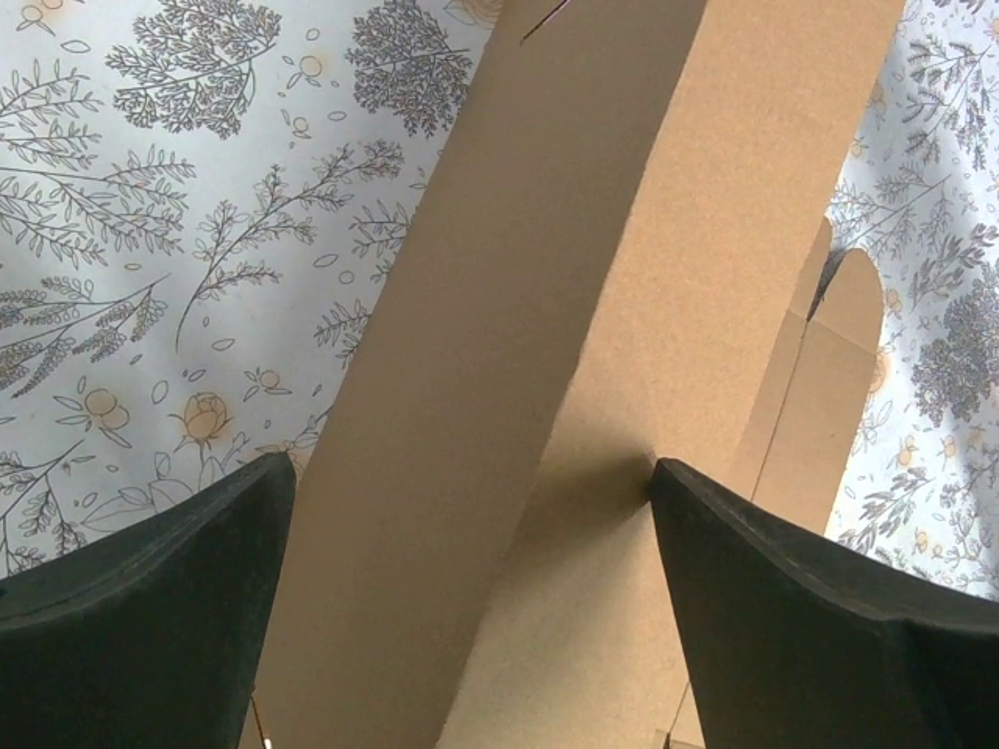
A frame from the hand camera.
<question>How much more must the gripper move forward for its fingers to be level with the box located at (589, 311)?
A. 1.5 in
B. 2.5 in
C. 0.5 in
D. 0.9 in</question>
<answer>D.</answer>
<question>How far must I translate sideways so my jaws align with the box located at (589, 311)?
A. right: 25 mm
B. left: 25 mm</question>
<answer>A.</answer>
